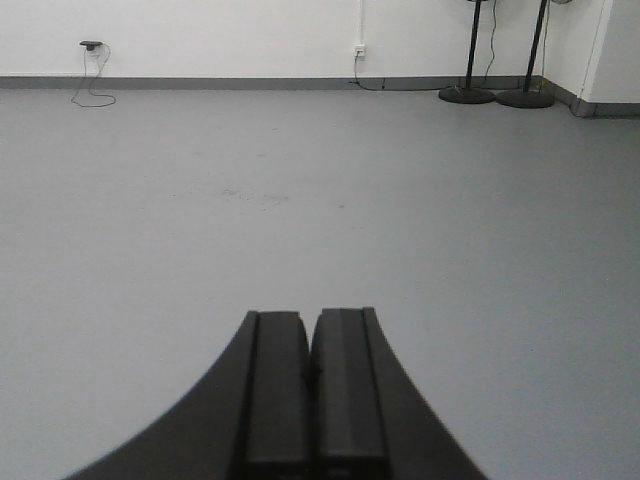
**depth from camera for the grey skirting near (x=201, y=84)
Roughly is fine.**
approx. 3.9 m

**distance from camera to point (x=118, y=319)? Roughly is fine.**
approx. 1.5 m

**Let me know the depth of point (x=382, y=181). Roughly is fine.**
approx. 2.3 m

